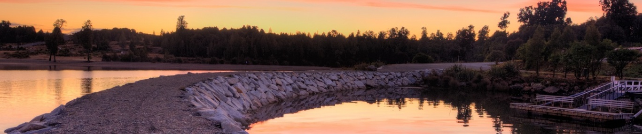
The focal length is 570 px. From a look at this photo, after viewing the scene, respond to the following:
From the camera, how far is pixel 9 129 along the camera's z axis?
1202 centimetres

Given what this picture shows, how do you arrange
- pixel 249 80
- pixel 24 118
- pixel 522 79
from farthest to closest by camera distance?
pixel 522 79 → pixel 249 80 → pixel 24 118

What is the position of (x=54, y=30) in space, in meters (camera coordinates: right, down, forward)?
(-29.19, -4.04, 63.04)

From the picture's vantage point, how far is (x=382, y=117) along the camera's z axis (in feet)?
61.2

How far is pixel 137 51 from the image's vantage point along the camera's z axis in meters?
74.6

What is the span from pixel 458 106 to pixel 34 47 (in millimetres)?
73109

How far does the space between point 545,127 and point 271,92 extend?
12.4m

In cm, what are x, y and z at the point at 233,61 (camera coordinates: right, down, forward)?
(-964, -65, 6321)

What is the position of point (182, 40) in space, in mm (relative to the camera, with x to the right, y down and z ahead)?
(-17924, -3429, 73939)

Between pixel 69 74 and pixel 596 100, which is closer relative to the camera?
pixel 596 100

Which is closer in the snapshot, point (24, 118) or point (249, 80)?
point (24, 118)

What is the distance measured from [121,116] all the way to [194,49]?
6191cm

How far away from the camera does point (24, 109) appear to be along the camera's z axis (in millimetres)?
17311

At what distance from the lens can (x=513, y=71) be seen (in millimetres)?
34982

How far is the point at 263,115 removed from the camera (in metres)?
19.4

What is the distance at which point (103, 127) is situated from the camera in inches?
400

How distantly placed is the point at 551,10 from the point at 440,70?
139 feet

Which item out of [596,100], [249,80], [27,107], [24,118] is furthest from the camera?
[249,80]

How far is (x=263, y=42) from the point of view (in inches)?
2572

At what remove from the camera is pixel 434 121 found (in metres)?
17.9

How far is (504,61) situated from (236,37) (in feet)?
99.4

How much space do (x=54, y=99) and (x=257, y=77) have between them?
31.5ft
